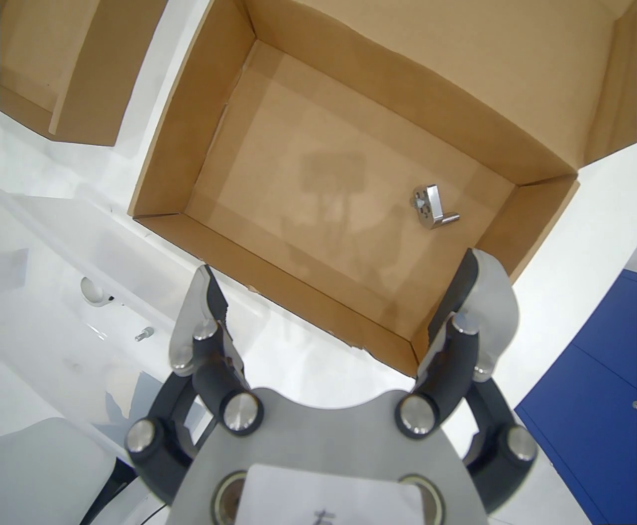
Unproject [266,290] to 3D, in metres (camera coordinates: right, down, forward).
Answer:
(-0.057, 0.037, 0.221)

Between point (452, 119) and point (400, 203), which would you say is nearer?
point (452, 119)

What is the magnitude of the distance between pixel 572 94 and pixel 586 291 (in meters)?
0.209

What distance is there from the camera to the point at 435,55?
6.67 inches

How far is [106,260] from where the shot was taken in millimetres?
207

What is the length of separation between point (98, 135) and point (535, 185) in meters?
0.449

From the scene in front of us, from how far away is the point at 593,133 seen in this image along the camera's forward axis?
175mm

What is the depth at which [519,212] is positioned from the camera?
0.220 meters

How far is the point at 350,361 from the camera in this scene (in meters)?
0.292

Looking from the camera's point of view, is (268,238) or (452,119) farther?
(268,238)

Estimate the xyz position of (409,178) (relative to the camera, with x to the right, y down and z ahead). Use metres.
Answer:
(0.084, -0.074, 0.244)

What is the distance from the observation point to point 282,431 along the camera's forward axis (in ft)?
0.181

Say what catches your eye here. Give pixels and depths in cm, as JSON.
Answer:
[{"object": "metal bracket", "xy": [433, 207], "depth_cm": 22.3}]

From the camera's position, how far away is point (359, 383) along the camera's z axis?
0.297 metres

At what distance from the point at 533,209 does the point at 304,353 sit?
0.916 feet

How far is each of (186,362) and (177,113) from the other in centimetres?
20.7

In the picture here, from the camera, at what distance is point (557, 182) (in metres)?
0.194

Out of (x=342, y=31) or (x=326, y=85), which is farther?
(x=326, y=85)
